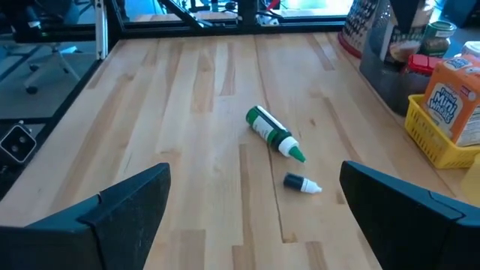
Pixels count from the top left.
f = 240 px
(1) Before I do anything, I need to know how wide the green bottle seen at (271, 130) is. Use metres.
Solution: 0.03m
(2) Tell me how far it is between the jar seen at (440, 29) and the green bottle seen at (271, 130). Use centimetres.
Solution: 35cm
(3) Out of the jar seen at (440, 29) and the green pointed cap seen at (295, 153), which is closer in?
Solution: the green pointed cap
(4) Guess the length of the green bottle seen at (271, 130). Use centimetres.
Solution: 12cm
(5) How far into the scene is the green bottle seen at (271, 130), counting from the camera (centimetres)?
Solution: 36cm
